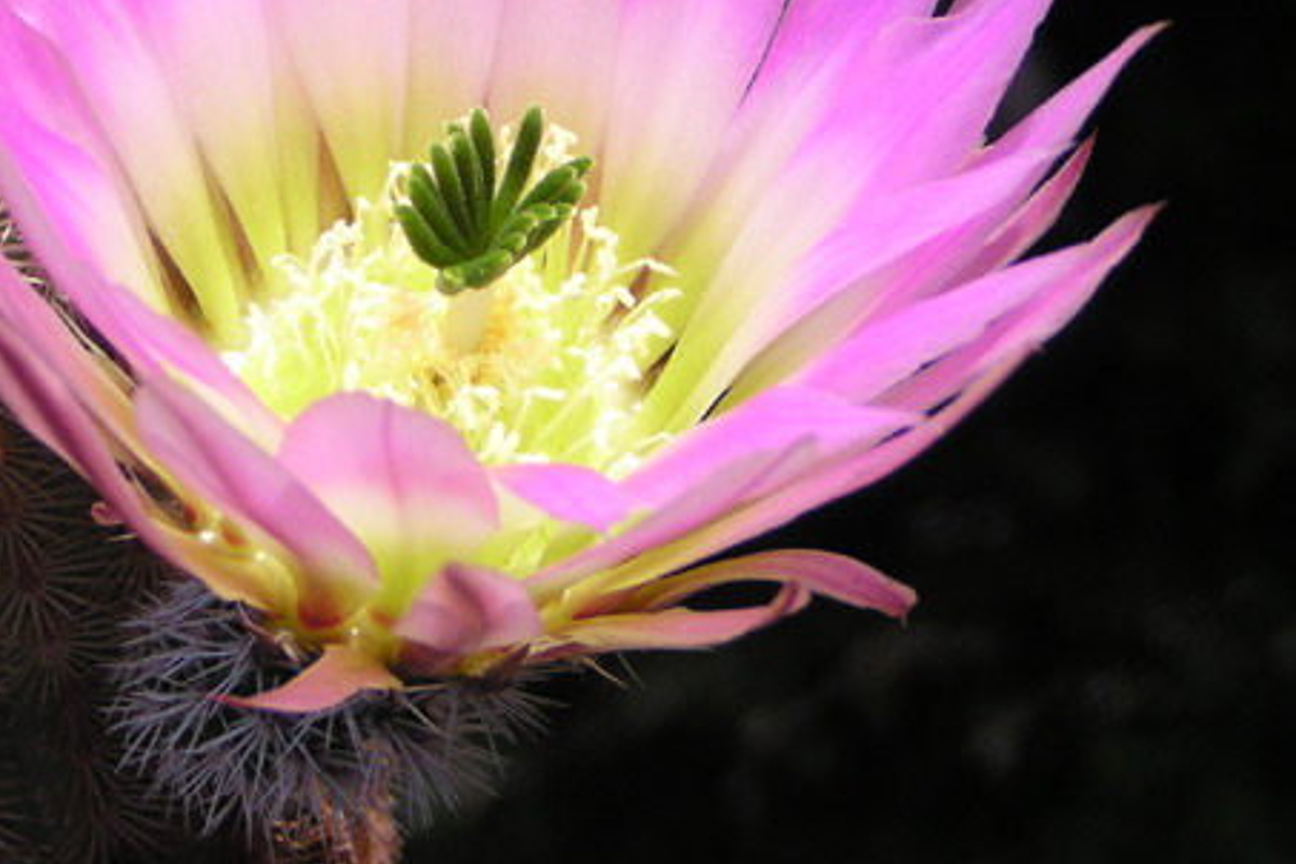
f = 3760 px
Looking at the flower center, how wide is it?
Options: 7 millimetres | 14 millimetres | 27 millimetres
27 millimetres
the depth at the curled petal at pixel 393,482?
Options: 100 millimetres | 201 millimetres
201 millimetres
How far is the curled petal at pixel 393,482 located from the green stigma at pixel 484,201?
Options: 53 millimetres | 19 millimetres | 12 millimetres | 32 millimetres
32 millimetres
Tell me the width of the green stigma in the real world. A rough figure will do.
12 millimetres
